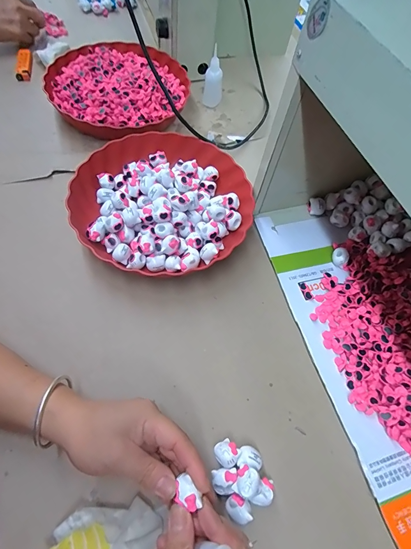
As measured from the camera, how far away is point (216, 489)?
304 millimetres

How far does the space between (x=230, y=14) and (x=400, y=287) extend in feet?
2.049

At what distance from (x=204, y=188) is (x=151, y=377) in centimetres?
28.1

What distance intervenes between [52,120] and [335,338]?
570 mm

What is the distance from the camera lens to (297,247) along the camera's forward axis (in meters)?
0.454

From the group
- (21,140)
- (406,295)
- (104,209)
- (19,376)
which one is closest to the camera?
(19,376)

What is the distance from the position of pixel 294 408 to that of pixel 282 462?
0.187ft

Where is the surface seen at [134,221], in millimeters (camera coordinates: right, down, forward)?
(-96, -71, 425)

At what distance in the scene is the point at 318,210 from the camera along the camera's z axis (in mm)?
479

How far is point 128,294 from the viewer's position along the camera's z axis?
0.406 m

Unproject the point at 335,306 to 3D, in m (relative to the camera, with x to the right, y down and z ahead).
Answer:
(0.167, 0.041, 0.405)

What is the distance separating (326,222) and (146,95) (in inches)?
14.23

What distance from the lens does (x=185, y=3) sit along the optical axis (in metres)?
0.533

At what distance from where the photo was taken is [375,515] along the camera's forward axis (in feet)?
1.016

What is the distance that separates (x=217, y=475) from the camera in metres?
0.308

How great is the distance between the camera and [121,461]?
24.7 cm

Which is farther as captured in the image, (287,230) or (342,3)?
(287,230)

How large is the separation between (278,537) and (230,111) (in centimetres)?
65.7

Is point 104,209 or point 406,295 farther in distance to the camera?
point 104,209

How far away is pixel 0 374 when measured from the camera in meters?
0.283

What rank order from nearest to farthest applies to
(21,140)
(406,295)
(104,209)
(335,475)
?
(335,475) < (406,295) < (104,209) < (21,140)

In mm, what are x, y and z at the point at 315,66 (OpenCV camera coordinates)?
(95, -179, 273)
